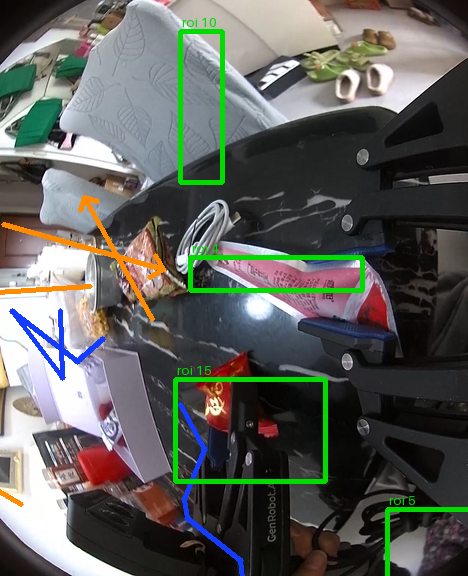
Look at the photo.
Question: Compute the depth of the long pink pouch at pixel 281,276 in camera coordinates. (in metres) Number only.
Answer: 0.120

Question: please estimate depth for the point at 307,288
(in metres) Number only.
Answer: 0.107

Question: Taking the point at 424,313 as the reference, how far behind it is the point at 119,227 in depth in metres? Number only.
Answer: 0.243

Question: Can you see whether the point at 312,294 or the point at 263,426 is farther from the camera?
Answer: point at 263,426

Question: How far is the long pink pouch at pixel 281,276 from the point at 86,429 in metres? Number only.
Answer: 0.606

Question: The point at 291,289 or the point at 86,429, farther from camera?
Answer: point at 86,429

